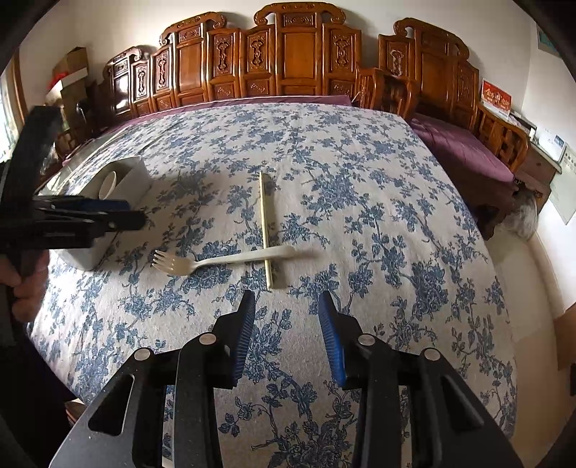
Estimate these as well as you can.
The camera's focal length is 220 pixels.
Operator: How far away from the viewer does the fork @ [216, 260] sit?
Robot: 8.8 in.
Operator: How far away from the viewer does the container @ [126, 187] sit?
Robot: 10.7 in.
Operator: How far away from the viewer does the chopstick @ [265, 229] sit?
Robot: 9.8 in.
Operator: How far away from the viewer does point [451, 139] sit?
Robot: 26.5 in.
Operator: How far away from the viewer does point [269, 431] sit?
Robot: 4.9 in.
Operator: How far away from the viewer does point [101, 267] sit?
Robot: 8.8 in.
